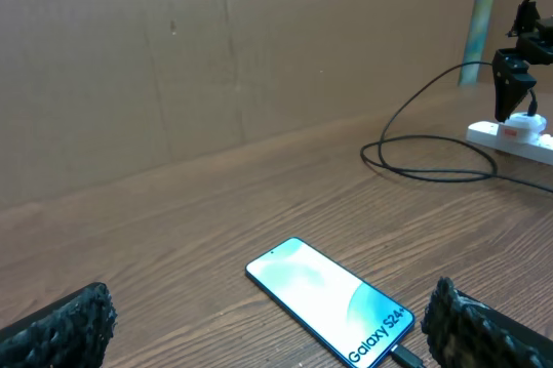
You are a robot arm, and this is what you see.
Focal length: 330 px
| lateral and vertical gripper move to the phone at (351, 316) | 2.6 in right; 6.1 in down |
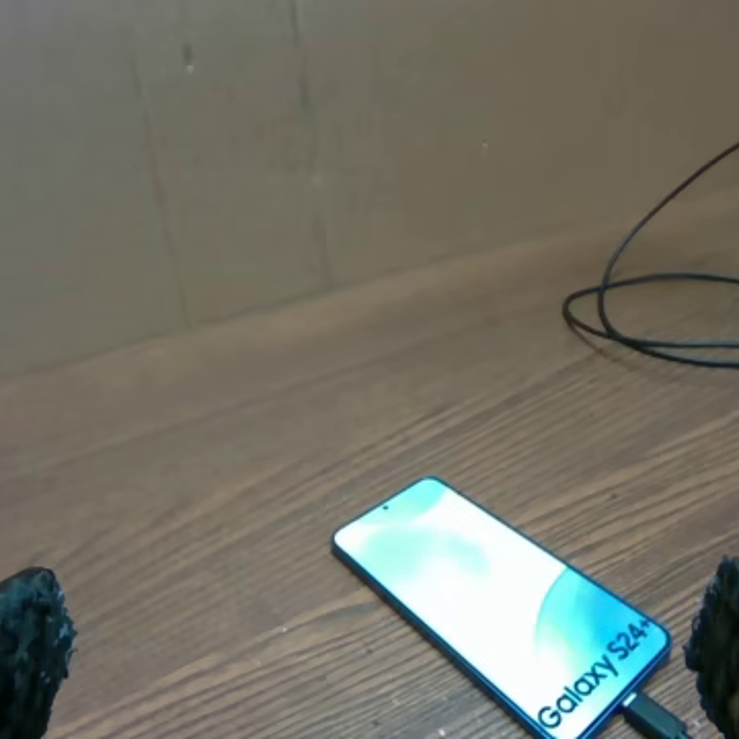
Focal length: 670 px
| lateral and vertical gripper move to the phone at (559, 647) | 2.8 in right; 6.1 in down |
